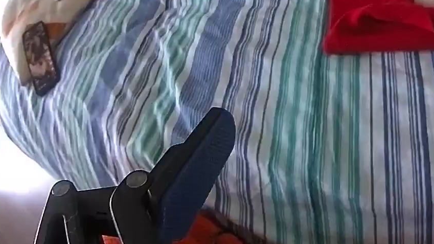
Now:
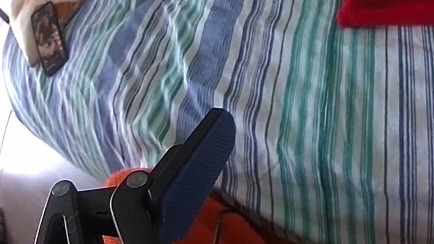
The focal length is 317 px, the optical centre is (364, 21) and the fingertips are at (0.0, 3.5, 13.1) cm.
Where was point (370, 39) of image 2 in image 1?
[355, 65]
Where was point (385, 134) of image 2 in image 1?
[371, 154]
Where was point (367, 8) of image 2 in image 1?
[351, 36]
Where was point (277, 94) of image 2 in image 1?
[267, 118]
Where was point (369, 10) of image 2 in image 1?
[354, 38]
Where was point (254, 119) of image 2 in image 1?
[246, 142]
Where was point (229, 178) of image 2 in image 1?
[222, 198]
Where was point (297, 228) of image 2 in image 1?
out of view
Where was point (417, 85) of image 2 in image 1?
[401, 108]
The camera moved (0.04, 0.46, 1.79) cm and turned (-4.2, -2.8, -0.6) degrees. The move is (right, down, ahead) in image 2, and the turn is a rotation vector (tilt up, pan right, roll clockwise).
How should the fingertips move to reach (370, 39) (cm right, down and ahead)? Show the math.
Match in image 1: (355, 65)
Lens distortion: small
With the camera's turn undone = (355, 65) rotated by (4.2, 2.8, 0.6) degrees = (370, 41)
Disparity in y = 41 - 39 = 2 px, too small to triangulate
Depth ~ 35.7 cm
Right of the camera = (x - centre x) * depth / focal length = (370 - 364) * 35.7 / 317 = 0.7 cm
Down from the camera = (y - centre y) * depth / focal length = (39 - 21) * 35.7 / 317 = 2.0 cm
Offset = (right, down, depth) - fingertips = (0.7, 2.0, 35.7) - (0.0, 3.5, 13.1) = (0.7, -1.5, 22.6) cm
Between the fingers? no
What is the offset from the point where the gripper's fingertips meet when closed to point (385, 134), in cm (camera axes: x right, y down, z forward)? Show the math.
Match in image 1: (371, 154)
Lens distortion: small
With the camera's turn undone = (371, 154) rotated by (4.2, 2.8, 0.6) degrees = (385, 128)
Disparity in y = 128 - 134 = -6 px, too small to triangulate
Depth ~ 29.5 cm
Right of the camera ~ 2.1 cm
Down from the camera ~ 10.9 cm
Offset = (right, down, depth) - fingertips = (2.1, 10.9, 29.5) - (0.0, 3.5, 13.1) = (2.1, 7.4, 16.4) cm
Between the fingers? no
